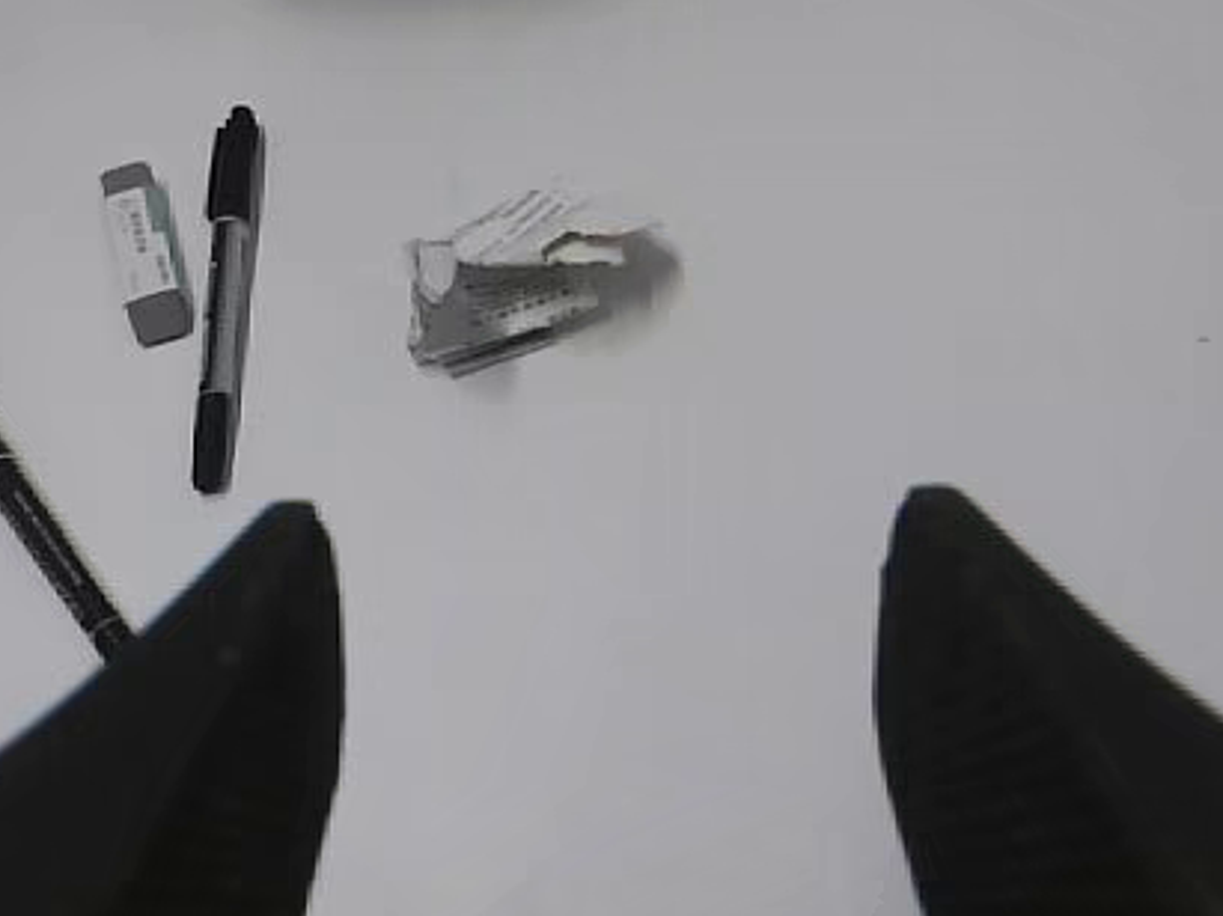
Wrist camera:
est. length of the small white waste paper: 7.1 centimetres
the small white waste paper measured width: 4.0 centimetres
